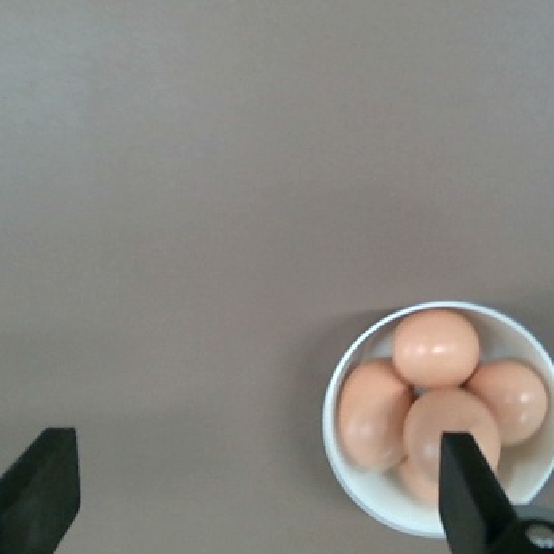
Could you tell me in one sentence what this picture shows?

A white bowl of brown eggs sits on a plain greyish-brown surface, with the two dark fingers of a gripper showing at the bottom of the view.

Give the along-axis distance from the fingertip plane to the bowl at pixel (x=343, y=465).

13.4 cm

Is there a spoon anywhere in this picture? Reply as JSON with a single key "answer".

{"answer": "no"}

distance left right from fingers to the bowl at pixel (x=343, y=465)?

Right: 3.1 cm

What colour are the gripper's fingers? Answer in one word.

Black

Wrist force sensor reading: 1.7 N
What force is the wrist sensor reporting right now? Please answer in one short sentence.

The wrist force sensor reads 1.7 N.

